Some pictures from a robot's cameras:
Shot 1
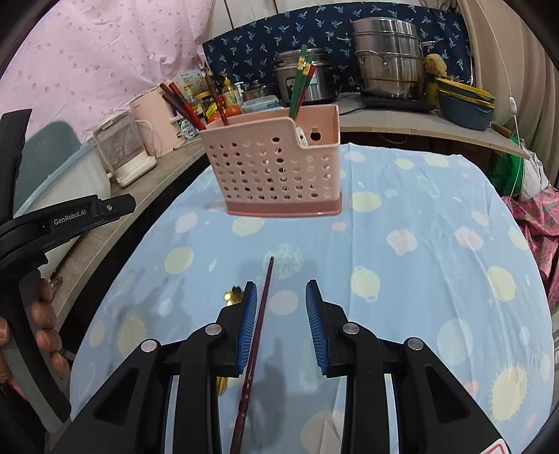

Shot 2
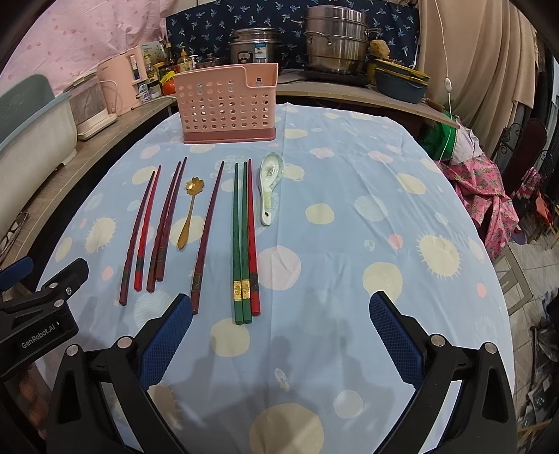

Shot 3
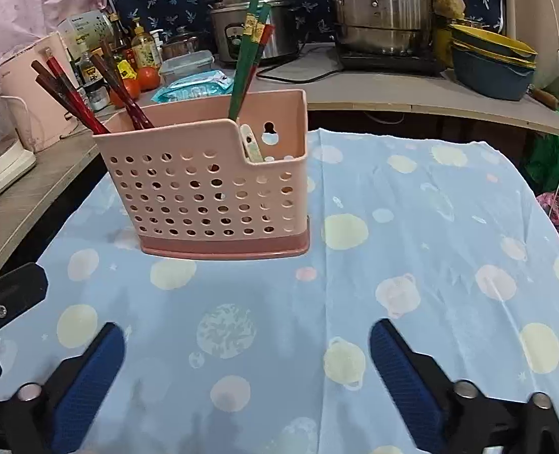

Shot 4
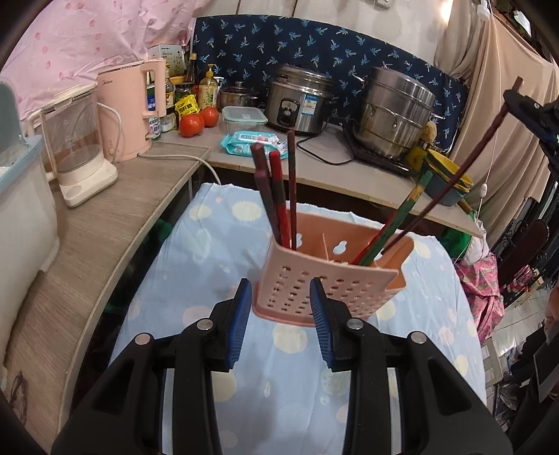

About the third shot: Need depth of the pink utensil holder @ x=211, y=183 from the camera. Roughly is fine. ~25 cm
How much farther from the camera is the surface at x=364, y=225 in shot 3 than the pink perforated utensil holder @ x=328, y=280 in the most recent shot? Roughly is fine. 12 cm
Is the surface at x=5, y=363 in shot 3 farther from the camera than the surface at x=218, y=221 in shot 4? no
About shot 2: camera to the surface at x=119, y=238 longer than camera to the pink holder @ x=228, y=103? no
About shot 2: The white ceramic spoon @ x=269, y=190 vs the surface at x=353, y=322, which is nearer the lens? the surface at x=353, y=322
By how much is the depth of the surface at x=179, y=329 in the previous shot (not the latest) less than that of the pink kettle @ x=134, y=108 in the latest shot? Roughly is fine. 11 cm
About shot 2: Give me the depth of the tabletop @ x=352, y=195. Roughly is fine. ~28 cm
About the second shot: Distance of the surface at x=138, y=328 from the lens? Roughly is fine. ~16 cm
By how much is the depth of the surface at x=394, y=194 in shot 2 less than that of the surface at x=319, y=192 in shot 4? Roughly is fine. 29 cm
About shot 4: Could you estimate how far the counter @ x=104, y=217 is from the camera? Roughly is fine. ~28 cm
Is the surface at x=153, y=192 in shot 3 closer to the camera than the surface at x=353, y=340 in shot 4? no
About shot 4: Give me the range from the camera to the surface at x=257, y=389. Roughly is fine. ~21 cm
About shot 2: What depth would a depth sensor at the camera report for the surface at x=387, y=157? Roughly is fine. ~35 cm
